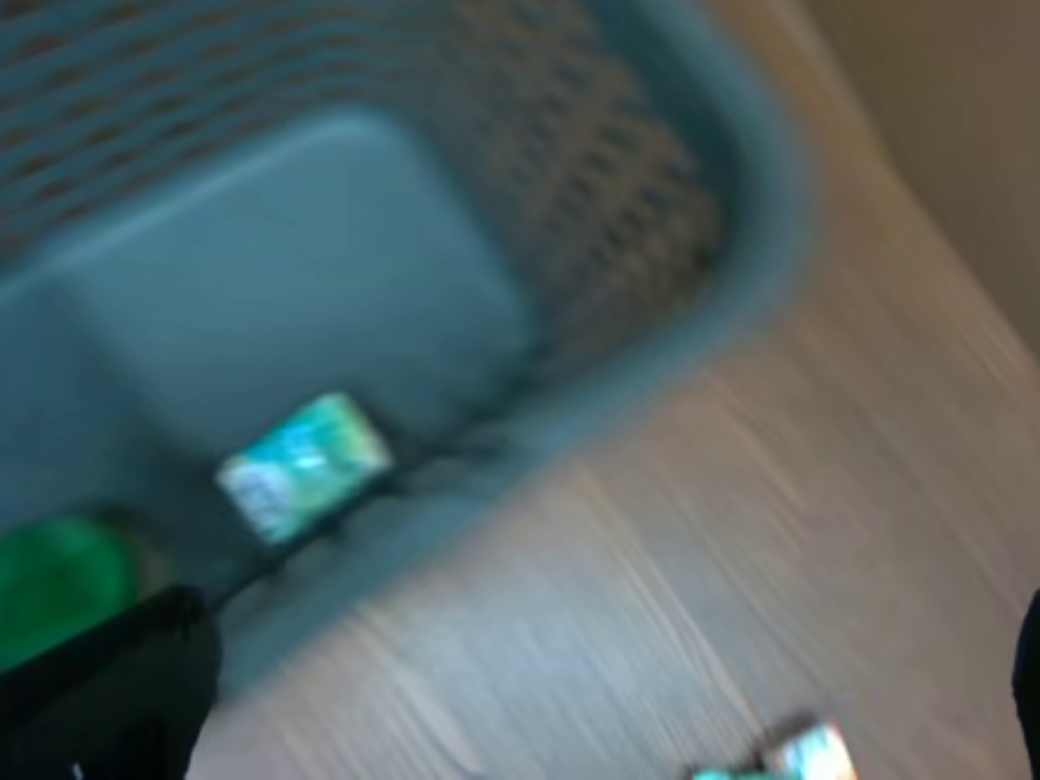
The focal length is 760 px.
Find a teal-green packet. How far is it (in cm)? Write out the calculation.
Location: (305, 467)
Endpoints: (241, 512), (370, 422)
Size in the image = √((370 - 241)² + (512 - 422)²) = 157 px
Actual size ≈ 8.6 cm
Distance from the camera = focal length × actual size / size in the image = 760 × 8.6 / 157 = 41.6 cm
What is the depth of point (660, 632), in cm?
50.5
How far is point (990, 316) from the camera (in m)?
0.637
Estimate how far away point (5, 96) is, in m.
0.333
